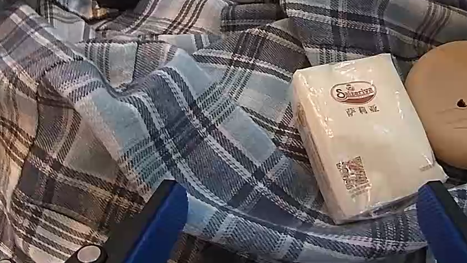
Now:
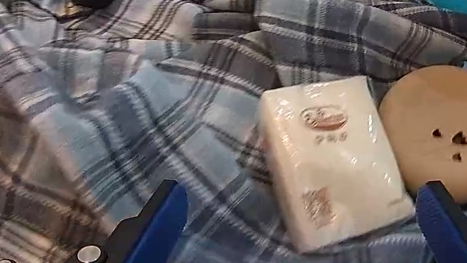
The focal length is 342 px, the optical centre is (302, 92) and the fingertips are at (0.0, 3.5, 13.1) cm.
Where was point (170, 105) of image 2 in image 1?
[205, 89]
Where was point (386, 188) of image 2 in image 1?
[417, 156]
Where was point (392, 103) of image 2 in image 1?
[416, 77]
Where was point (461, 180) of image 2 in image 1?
out of view
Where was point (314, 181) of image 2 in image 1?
[347, 152]
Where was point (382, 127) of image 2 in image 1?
[409, 99]
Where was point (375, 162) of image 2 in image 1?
[404, 132]
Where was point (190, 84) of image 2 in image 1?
[222, 71]
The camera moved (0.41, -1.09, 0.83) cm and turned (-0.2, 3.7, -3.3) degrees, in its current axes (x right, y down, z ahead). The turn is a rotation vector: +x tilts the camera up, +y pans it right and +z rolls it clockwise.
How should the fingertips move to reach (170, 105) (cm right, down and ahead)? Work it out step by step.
In image 1: (205, 89)
Lens distortion: small
Without the rotation = (205, 89) rotated by (0.2, -3.7, 3.3) degrees = (181, 81)
Parallax in y = 81 - 105 = -24 px
Pixels from centre = 81 - 92 = -11 px
Depth = (focal length · move down - pixels from centre · move ahead) / parallax = (342 · (-1.09) - (-11) · 0.83) / (-24) = (-372.78 - (-9.13)) / (-24) = -363.65 / (-24) = 15.2 cm
Right of the camera ≈ -6.2 cm
Down from the camera ≈ 0.6 cm
From the fingertips = (right, down, depth) - fingertips = (-6.2, 0.6, 15.2) - (0.0, 3.5, 13.1) = (-6.2, -2.9, 2.1) cm
Between the fingers? no
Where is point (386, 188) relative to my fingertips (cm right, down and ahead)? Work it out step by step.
In image 1: (417, 156)
Lens distortion: small
Without the rotation = (417, 156) rotated by (0.2, -3.7, 3.3) degrees = (389, 159)
Parallax in y = 159 - 188 = -29 px
Pixels from centre = 159 - 92 = 67 px
Depth = (focal length · move down - pixels from centre · move ahead) / parallax = (342 · (-1.09) - 67 · 0.83) / (-29) = (-372.78 - 55.61) / (-29) = -428.39 / (-29) = 14.8 cm
Right of the camera ≈ 3.8 cm
Down from the camera ≈ 4.4 cm
From the fingertips = (right, down, depth) - fingertips = (3.8, 4.4, 14.8) - (0.0, 3.5, 13.1) = (3.8, 0.9, 1.7) cm
Between the fingers? maybe
